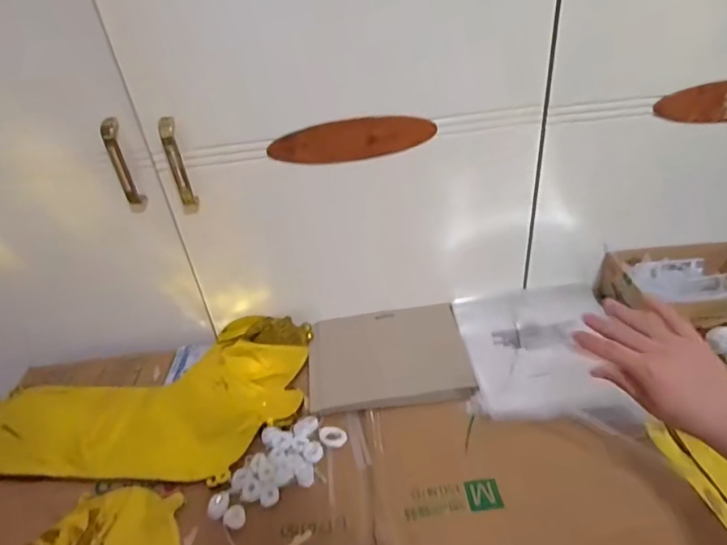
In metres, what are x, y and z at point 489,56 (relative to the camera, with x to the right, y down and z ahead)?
(0.161, -0.277, 0.642)

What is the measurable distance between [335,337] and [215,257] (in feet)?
0.652

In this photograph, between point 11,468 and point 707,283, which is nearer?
point 11,468

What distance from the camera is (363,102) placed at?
2.262ft

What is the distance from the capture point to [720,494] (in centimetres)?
48.8

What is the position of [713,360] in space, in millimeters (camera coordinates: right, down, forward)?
(301, 76, 425)

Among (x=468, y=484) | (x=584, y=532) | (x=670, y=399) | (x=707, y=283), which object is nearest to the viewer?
(x=670, y=399)

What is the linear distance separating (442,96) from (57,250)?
59.3cm

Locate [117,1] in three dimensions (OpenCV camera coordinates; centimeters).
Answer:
(-26.6, -29.3, 54.9)

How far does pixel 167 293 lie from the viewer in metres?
0.747

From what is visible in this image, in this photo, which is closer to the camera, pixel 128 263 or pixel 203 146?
pixel 203 146

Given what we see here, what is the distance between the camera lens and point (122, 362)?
0.737 metres

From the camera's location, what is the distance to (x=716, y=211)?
121.1 centimetres

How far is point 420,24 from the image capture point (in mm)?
660

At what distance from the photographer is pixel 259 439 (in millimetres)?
581

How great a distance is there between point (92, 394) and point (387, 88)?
22.47 inches

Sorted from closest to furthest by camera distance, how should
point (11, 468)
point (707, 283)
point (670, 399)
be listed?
1. point (670, 399)
2. point (11, 468)
3. point (707, 283)

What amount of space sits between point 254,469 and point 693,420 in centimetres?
42.4

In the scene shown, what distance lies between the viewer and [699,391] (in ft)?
1.329

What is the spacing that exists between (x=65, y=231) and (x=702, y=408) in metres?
0.796

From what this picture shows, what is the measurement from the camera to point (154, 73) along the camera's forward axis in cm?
58.4

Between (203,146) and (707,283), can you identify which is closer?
(203,146)

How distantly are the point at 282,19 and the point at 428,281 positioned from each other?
0.403 m
